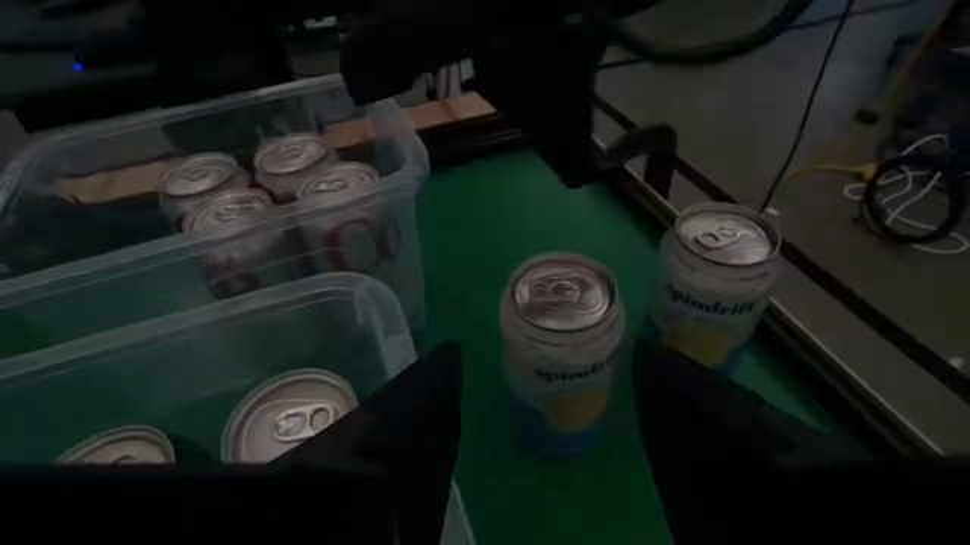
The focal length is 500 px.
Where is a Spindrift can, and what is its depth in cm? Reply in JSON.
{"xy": [722, 241], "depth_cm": 27.2}
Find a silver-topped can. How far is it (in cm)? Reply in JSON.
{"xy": [132, 444], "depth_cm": 20.1}
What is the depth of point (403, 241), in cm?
33.5
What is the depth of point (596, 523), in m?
0.283
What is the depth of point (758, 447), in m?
0.061
